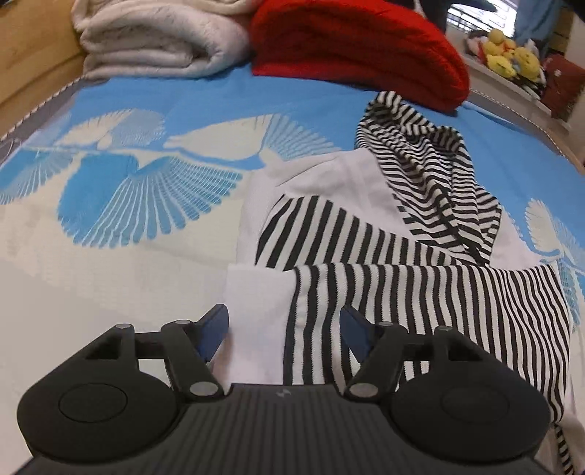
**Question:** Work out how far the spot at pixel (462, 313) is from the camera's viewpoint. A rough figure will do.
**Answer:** About 22 centimetres.

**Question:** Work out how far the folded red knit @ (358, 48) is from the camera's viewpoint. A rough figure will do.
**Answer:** About 49 centimetres.

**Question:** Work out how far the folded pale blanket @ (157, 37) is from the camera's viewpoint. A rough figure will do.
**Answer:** About 49 centimetres.

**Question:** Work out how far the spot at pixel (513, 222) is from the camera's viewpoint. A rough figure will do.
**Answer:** About 34 centimetres.

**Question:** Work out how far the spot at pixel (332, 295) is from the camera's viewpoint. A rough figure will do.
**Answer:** About 22 centimetres.

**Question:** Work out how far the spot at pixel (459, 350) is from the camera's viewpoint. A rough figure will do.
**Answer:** About 7 centimetres.

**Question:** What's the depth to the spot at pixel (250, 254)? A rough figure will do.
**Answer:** Around 25 centimetres.

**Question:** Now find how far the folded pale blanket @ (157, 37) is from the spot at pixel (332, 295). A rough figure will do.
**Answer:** That's roughly 74 centimetres.

